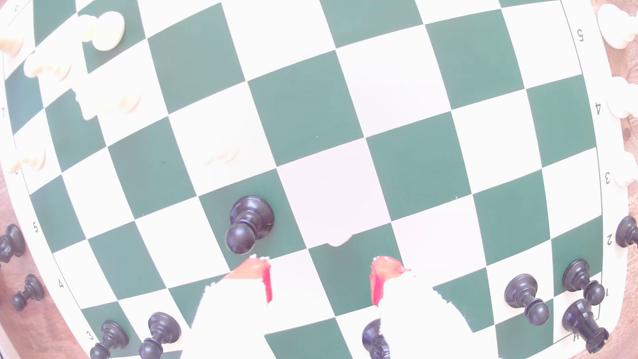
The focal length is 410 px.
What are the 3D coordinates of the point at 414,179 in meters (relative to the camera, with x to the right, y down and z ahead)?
(0.033, -0.004, 0.170)

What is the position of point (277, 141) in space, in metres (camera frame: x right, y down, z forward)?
(-0.024, -0.019, 0.166)

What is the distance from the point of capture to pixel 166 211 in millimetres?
174

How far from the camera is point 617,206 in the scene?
174 mm

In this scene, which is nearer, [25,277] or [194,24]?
[194,24]

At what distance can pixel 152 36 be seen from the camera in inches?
6.03

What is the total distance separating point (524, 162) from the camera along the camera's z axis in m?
0.168

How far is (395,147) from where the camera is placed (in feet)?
0.546

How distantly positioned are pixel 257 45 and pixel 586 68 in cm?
15.4

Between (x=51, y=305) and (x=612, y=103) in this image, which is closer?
(x=612, y=103)

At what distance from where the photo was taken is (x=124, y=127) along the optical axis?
0.163m

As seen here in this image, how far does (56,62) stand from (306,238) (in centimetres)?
15.2

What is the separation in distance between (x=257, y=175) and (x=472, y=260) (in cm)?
10.5

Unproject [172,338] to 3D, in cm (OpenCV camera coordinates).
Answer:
(-8.5, 7.9, 18.5)

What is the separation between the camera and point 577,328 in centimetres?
17.6

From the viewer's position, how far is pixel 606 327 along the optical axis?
0.195m

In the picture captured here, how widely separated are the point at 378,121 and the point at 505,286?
0.104 meters

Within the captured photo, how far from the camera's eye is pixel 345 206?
0.173 meters

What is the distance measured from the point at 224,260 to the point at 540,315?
0.148 m

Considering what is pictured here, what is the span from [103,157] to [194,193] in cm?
5.2

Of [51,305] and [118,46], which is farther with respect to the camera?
[51,305]
